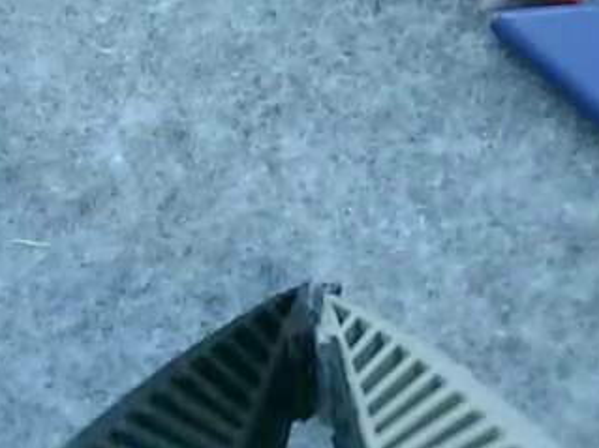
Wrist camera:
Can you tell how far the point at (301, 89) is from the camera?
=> Close to 13.9cm.
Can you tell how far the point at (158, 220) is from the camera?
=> Close to 14.4cm.
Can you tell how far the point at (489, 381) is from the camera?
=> Close to 13.1cm.
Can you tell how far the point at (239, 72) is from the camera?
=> Close to 14.2cm.
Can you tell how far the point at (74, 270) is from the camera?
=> Close to 14.8cm.
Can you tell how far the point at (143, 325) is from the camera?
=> Close to 14.5cm.
